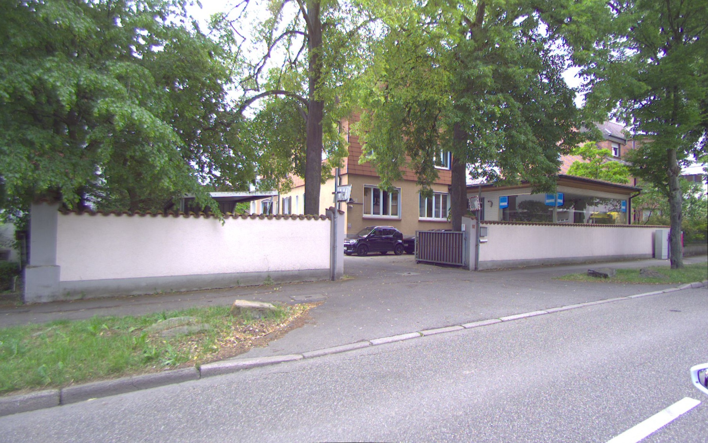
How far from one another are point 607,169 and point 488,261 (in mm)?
20843

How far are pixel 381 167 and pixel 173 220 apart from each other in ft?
30.1

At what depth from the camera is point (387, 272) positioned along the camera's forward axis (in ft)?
37.2

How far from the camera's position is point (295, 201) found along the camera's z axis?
28.4 meters

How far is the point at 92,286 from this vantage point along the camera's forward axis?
7496 millimetres

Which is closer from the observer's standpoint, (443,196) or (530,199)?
(443,196)

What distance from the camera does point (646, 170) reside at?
14.2 m

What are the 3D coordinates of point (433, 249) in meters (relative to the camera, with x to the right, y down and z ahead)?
(3.07, 0.95, 14.48)

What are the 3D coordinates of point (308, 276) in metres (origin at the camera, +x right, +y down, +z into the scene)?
(-1.33, 1.37, 9.96)

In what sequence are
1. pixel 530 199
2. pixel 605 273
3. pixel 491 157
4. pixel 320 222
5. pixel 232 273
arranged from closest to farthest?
pixel 232 273, pixel 320 222, pixel 491 157, pixel 605 273, pixel 530 199

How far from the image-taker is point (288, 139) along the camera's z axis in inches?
516

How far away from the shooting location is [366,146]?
1527 centimetres

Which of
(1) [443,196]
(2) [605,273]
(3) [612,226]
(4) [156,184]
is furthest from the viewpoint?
(1) [443,196]

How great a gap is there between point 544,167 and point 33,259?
47.4 ft

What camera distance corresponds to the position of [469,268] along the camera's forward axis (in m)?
13.0

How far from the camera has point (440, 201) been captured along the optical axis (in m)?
25.9

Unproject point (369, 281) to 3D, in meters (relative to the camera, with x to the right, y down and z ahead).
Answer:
(0.33, 1.45, 9.51)

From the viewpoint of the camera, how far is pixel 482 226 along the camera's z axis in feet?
44.3

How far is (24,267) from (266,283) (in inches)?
184

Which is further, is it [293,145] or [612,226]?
[612,226]

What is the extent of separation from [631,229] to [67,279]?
24.4 m

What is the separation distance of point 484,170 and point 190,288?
15.3 meters

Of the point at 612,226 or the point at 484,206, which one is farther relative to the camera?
the point at 484,206
